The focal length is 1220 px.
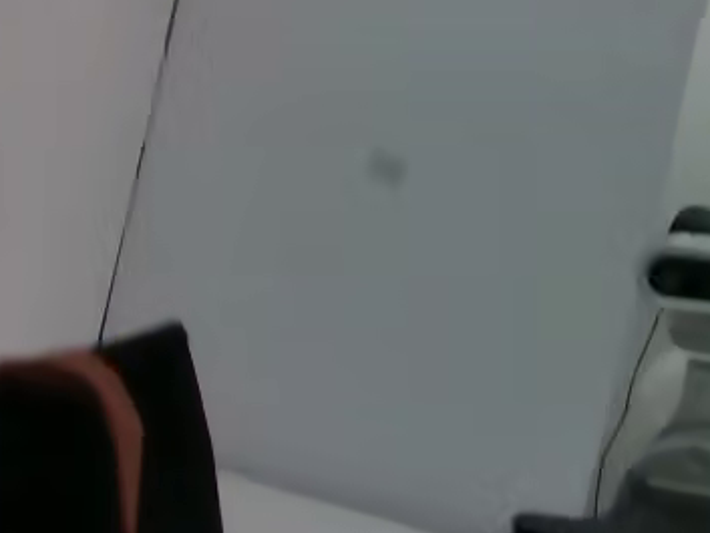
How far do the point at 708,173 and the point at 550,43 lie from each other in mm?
1640

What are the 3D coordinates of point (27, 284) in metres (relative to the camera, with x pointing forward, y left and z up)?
(0.890, 0.234, -0.013)

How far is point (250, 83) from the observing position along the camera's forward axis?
0.960 metres

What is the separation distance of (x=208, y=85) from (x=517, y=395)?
342 mm

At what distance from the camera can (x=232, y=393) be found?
97.8 cm

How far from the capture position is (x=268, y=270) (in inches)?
38.09

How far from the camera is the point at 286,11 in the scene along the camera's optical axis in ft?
3.109

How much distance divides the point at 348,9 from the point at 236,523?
0.392 m

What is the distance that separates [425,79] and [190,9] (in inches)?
7.73

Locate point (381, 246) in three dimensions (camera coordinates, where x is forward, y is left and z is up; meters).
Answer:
(0.946, -0.020, 0.016)

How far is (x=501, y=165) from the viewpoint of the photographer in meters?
0.919

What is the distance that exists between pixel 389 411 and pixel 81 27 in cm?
36.4

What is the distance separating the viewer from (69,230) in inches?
36.28

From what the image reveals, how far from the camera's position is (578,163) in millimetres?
906

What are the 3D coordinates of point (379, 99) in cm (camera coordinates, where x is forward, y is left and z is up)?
(93.8, -1.9, 12.8)

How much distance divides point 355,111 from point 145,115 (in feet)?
0.552

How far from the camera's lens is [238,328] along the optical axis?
0.975 metres

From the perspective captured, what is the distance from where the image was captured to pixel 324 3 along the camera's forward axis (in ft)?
3.083
